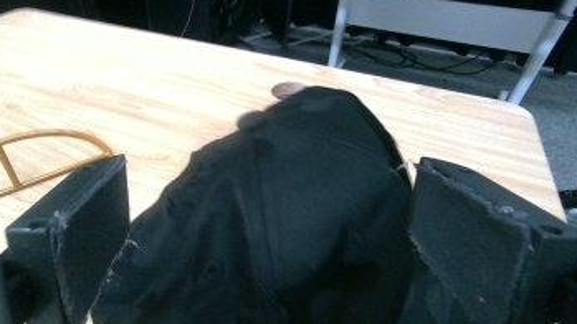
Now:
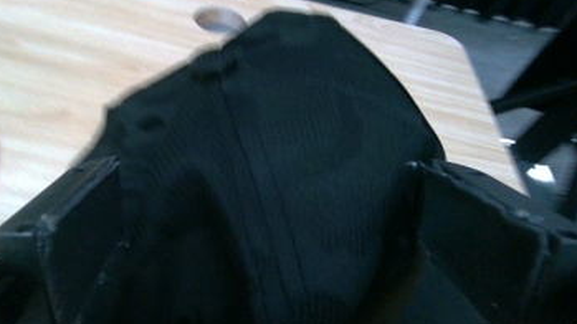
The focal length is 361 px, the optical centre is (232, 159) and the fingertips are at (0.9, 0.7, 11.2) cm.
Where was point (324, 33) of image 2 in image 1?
[336, 103]
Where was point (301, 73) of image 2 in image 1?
[307, 128]
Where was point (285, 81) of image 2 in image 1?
[294, 133]
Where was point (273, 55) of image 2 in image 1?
[294, 116]
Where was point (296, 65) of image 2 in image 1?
[305, 123]
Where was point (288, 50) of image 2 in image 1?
[305, 113]
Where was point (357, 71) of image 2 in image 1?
[348, 129]
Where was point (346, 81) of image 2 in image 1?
[338, 134]
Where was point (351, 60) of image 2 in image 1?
[347, 121]
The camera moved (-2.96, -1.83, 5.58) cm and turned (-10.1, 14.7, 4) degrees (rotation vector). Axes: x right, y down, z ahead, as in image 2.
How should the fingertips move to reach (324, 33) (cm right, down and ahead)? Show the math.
In image 1: (336, 103)
Lens distortion: small
Corrected for the turn = (336, 103) rotated by (10.1, -14.7, -4) degrees = (237, 34)
Disparity in x = 237 − 324 = -87 px
Pixels from centre = 237 − 232 = 5 px
Depth = (focal length × move right − pixels from centre × move ahead) / disparity = (361 × (-2.96) − 5 × 5.58) / (-87) = (-1068.56 − 27.9) / (-87) = -1096.46 / (-87) = 12.6 cm
Right of the camera = (x − centre x) × depth / focal length = (324 − 232) × 12.6 / 361 = 3.2 cm
Down from the camera = (y − centre y) × depth / focal length = (33 − 159) × 12.6 / 361 = -4.4 cm
Offset = (right, down, depth) − fingertips = (3.2, -4.4, 12.6) − (0.9, 0.7, 11.2) = (2.3, -5.1, 1.4) cm
Between the fingers? no
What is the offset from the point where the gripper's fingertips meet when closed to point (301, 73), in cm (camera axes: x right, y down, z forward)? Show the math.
In image 1: (307, 128)
Lens distortion: small
Corrected for the turn = (307, 128) rotated by (10.1, -14.7, -4) degrees = (209, 61)
Disparity in x = 209 − 301 = -92 px
Pixels from centre = 209 − 232 = -23 px
Depth = (focal length × move right − pixels from centre × move ahead) / disparity = (361 × (-2.96) − (-23) × 5.58) / (-92) = (-1068.56 − (-128.34)) / (-92) = -940.22 / (-92) = 10.2 cm
Right of the camera = (x − centre x) × depth / focal length = (301 − 232) × 10.2 / 361 = 1.9 cm
Down from the camera = (y − centre y) × depth / focal length = (73 − 159) × 10.2 / 361 = -2.4 cm
Offset = (right, down, depth) − fingertips = (1.9, -2.4, 10.2) − (0.9, 0.7, 11.2) = (1.0, -3.1, -1.0) cm
Between the fingers? no
